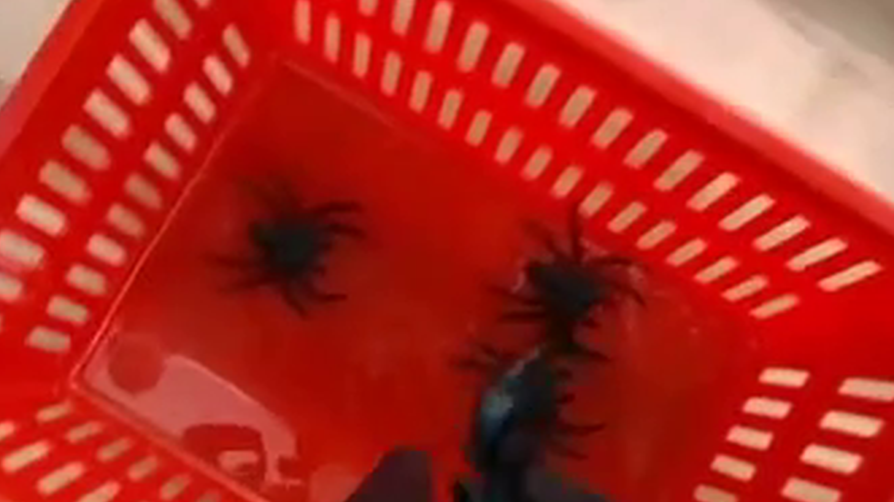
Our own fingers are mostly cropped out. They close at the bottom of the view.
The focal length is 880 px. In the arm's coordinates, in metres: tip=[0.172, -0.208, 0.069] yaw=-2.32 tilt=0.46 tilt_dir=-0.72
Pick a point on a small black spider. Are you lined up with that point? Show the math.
Small black spider: at (298, 228)
Going straight down, the gripper lands at: (440, 457)
Offset right in the picture ≈ -0.031 m
Offset up in the picture ≈ 0.049 m
Picture right, in the arm's axes = (cos(yaw), sin(yaw)) = (cos(-2.32), sin(-2.32)) = (-0.681, -0.732)
Picture up, in the arm's axes = (-sin(yaw), cos(yaw)) = (0.732, -0.681)
Move = offset right * picture right + offset up * picture up = -0.031 * (-0.681, -0.732) + 0.049 * (0.732, -0.681) = (0.057, -0.011) m
Target = tip + move = (0.172, -0.208) + (0.057, -0.011) = (0.229, -0.219) m
Length of the move = sqrt(0.057^2 + (-0.011)^2) = 0.058 m
Lined up (within 0.02 m)? 0.058 >= 0.02, so no
